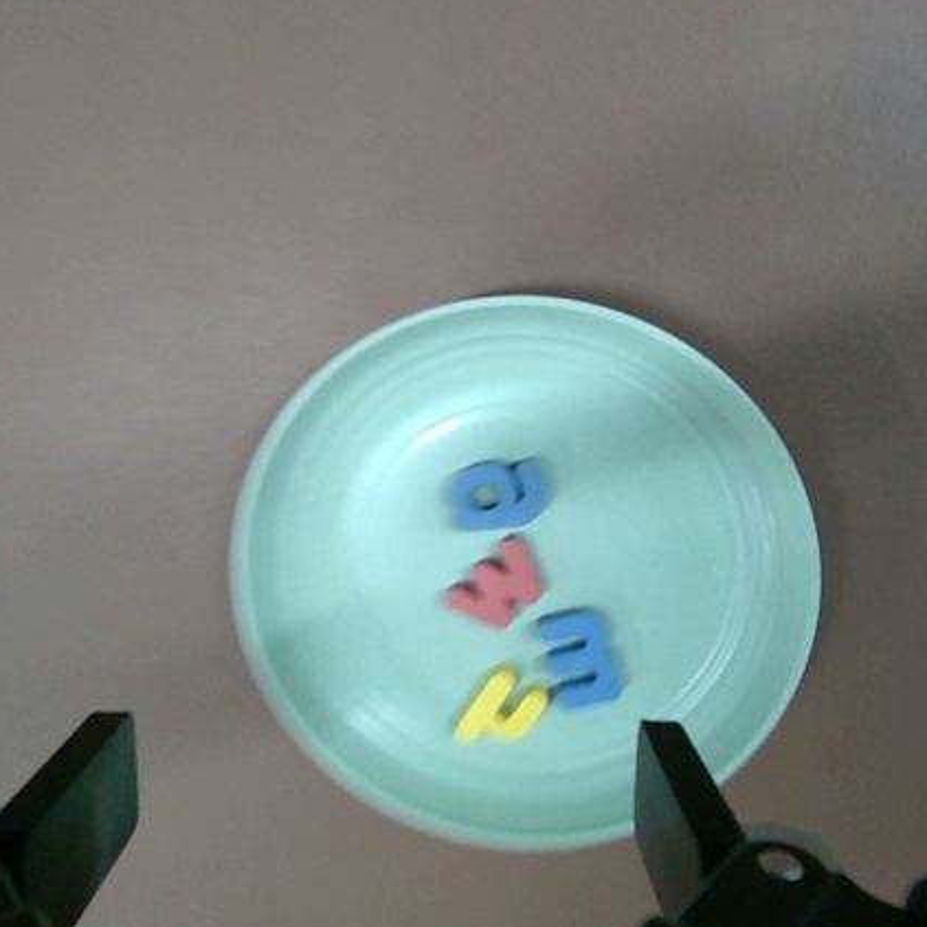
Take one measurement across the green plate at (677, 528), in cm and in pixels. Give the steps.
Real span ≈ 19.9 cm
Opposite edges: (277, 712), (770, 427)
Span in pixels = √((770 - 277)² + (712 - 427)²) = 569 px
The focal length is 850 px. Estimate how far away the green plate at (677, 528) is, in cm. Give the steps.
Depth = focal length · real span / span in pixels = 850 · 19.9 / 569 = 29.7 cm
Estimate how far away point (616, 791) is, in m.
0.31
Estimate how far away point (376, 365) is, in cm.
29.6
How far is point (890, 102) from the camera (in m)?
0.27
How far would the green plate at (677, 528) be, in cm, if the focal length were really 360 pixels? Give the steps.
Depth = focal length · real span / span in pixels = 360 · 19.9 / 569 = 12.6 cm
